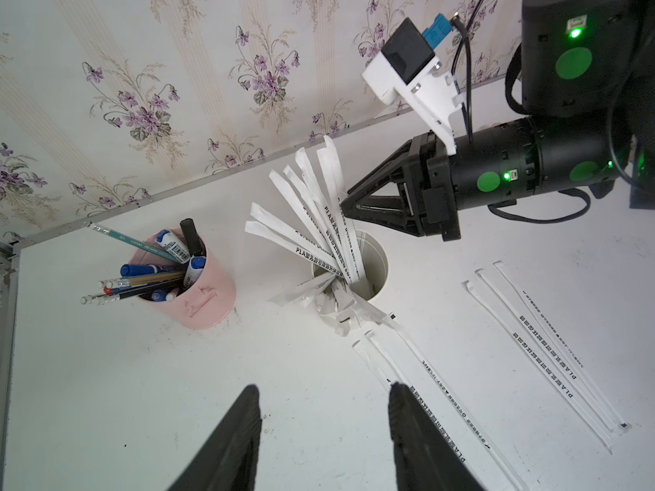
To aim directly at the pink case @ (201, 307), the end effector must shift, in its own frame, down.
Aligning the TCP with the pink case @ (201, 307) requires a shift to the left.
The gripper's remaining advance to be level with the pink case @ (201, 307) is 21.1 centimeters.
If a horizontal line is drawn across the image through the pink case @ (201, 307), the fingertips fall below it.
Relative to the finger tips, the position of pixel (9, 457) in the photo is lower.
